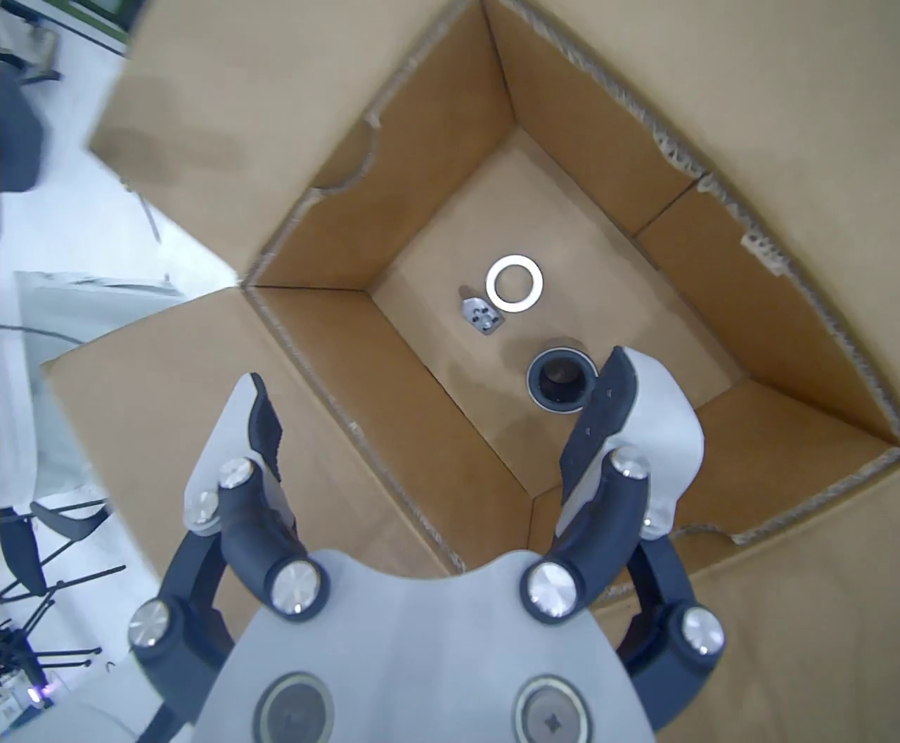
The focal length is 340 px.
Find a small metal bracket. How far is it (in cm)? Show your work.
Position in the image: (481, 314)
Opposite edges: (462, 298), (497, 328)
Size in the image = √((497 − 462)² + (328 − 298)²) = 46 px
Actual size ≈ 4.5 cm
Distance = focal length × actual size / size in the image = 340 × 4.5 / 46 = 33.3 cm
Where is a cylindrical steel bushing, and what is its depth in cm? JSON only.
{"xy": [560, 380], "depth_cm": 31.0}
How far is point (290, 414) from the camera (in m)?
0.217
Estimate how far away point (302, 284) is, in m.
0.280
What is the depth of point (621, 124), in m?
0.153
